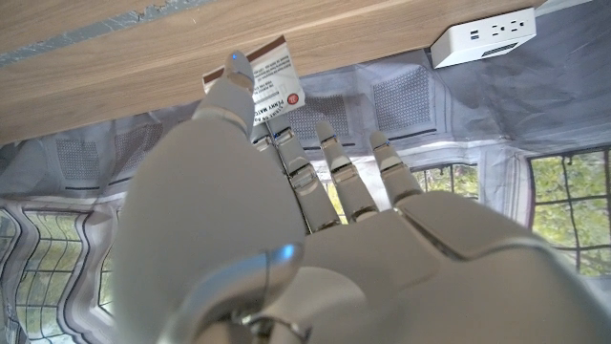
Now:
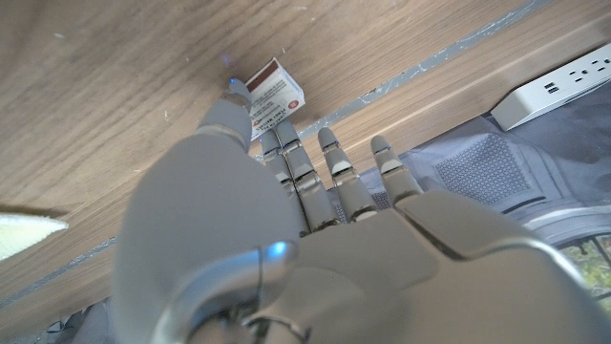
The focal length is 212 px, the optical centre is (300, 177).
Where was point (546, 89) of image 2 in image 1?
[470, 35]
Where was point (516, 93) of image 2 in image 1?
[450, 31]
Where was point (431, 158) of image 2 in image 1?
[371, 77]
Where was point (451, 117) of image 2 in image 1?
[393, 36]
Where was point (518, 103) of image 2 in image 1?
[448, 42]
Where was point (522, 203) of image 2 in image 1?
[421, 131]
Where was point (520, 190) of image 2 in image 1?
[423, 121]
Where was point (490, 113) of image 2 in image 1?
[430, 48]
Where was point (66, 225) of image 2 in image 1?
out of view
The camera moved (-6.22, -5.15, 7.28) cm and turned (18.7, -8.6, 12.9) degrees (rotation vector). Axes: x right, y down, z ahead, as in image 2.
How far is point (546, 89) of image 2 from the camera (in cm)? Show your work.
Same point in image 1: (470, 35)
Lens distortion: small, but non-square pixels can throw off triangulation
Estimated depth: about 33.2 cm
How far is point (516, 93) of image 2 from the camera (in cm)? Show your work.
Same point in image 1: (450, 31)
Lens distortion: small, but non-square pixels can throw off triangulation
Estimated depth: about 34.5 cm
